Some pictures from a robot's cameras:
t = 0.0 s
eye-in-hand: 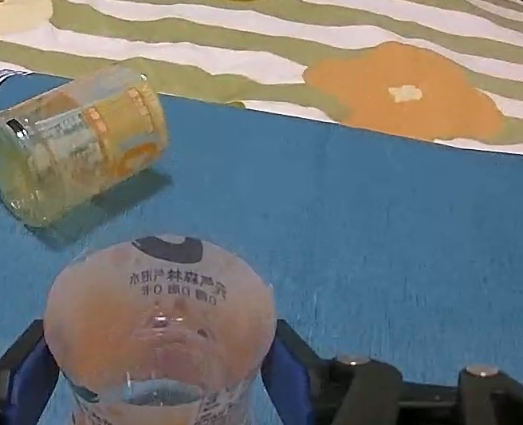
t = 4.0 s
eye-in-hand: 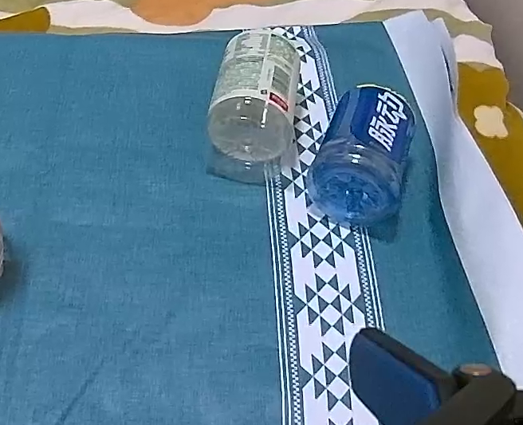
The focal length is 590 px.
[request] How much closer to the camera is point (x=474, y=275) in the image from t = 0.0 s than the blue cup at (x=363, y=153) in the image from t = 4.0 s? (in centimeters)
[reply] 9.4 centimetres
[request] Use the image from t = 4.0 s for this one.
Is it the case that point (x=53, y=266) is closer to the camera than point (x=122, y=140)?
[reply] yes
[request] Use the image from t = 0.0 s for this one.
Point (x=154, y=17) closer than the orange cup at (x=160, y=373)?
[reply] no
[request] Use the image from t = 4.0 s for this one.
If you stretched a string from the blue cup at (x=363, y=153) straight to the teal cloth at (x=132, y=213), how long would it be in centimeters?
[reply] 16.4 centimetres
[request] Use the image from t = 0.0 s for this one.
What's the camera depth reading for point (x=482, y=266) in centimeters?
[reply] 30.1 centimetres
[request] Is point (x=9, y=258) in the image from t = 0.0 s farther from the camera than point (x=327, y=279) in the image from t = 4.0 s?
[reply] no
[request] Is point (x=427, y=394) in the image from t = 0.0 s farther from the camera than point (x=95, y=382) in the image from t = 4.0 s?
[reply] no
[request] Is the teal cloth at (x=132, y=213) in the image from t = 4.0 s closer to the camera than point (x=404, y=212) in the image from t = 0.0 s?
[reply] no
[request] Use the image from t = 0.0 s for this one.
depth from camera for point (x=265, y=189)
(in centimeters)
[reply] 33.1 centimetres
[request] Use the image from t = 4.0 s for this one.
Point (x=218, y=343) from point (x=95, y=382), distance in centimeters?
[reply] 7.9 centimetres
